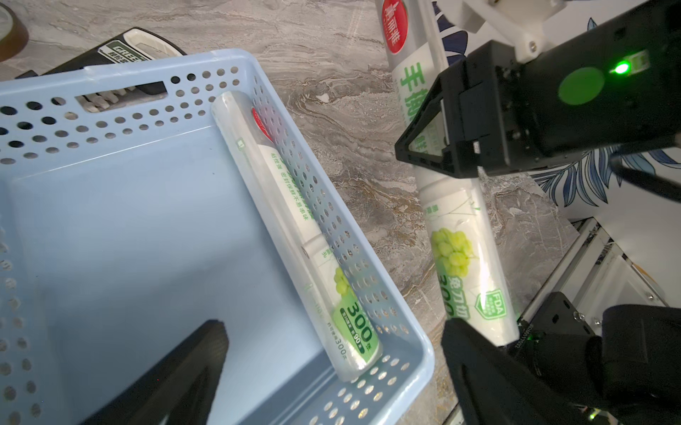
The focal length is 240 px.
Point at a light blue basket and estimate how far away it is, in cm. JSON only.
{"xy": [138, 251], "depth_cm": 22.2}
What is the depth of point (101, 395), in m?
0.18
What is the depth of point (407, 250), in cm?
30.4
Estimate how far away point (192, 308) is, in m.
0.22
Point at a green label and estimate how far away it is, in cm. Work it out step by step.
Pixel: (493, 310)
Edge pixels: (476, 309), (504, 302)
Span in the image = √((504 - 476)² + (309 - 302)²) = 29 px
True span ≈ 2.2 cm
Distance = focal length × true span / span in the image = 240 × 2.2 / 29 = 18.2 cm
